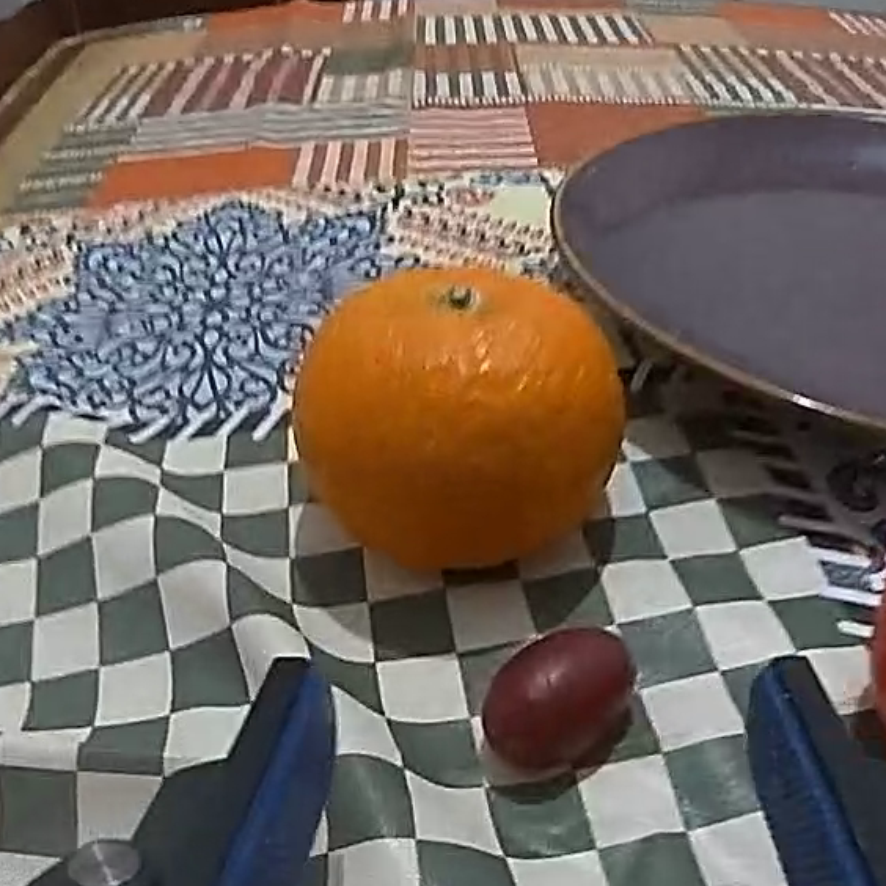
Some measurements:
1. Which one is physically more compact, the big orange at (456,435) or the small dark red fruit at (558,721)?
The small dark red fruit
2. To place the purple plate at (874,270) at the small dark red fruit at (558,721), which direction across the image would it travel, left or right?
Left
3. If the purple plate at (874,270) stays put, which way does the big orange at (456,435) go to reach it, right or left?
Right
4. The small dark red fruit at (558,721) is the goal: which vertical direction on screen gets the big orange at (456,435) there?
Down
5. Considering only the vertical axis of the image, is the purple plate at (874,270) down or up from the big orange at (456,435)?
Up
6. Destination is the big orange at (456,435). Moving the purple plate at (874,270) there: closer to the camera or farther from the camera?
Closer
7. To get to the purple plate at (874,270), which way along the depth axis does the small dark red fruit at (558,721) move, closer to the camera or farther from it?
Farther
